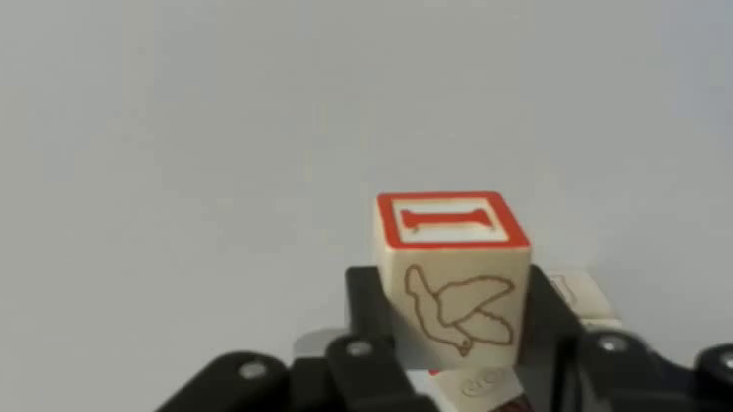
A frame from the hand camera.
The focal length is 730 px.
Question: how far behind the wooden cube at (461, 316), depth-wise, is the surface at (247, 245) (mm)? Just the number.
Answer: 118

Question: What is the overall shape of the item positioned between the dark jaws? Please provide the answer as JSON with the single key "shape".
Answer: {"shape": "cube"}

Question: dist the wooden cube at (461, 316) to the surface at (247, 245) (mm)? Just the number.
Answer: 134

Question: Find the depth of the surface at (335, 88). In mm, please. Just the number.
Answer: 245

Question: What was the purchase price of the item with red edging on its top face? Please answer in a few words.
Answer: Cannot be determined from the photo.

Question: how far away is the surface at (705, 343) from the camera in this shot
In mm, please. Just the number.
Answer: 326

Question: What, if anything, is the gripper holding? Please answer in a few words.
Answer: A wooden toy block.

